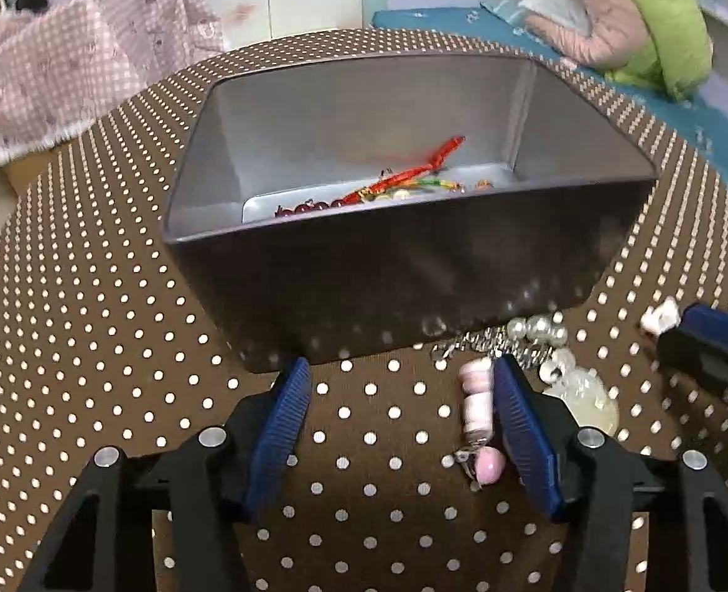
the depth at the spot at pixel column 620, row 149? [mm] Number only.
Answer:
102
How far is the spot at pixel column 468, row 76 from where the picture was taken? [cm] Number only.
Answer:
14.3
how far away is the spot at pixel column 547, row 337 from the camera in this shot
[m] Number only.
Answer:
0.128
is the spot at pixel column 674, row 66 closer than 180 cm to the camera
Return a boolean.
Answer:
true
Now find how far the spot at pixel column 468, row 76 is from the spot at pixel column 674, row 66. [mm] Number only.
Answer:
1288
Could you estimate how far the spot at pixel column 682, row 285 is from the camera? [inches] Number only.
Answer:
5.5
